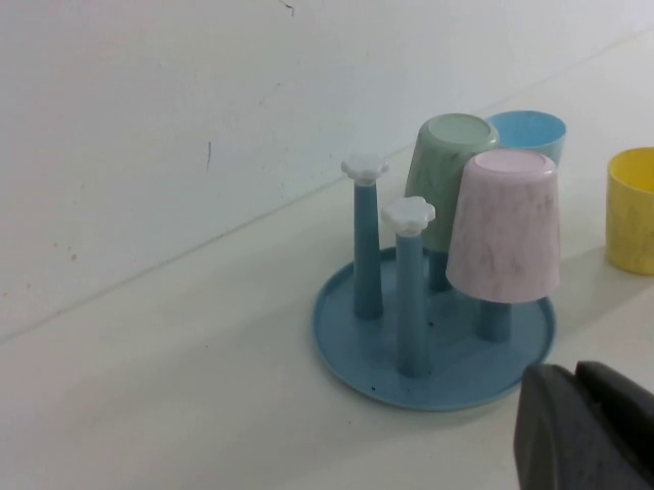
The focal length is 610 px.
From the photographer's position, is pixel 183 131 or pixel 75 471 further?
pixel 183 131

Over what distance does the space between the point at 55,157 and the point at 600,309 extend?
433 millimetres

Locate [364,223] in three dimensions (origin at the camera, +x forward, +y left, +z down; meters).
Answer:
(0.453, -0.027, -0.018)

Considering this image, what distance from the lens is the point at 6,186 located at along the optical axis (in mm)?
465

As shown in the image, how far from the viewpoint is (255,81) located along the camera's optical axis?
571 mm

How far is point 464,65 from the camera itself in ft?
2.439

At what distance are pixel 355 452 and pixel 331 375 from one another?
0.223 feet

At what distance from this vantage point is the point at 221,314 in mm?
512

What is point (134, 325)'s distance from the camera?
0.512m

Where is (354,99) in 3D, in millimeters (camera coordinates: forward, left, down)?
(668, -28, -162)

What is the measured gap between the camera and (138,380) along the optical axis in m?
0.463

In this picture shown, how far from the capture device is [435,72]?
28.53 inches

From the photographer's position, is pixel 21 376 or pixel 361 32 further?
pixel 361 32

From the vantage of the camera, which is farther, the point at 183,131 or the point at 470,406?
the point at 183,131

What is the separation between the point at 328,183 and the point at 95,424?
1.124 feet

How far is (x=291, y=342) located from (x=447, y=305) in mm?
126

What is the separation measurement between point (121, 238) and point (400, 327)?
10.15 inches

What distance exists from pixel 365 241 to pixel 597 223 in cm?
22.8

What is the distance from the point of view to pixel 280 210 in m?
0.627

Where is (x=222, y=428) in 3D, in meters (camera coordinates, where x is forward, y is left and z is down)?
(0.422, 0.073, 0.125)

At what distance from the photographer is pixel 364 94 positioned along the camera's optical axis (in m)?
0.674
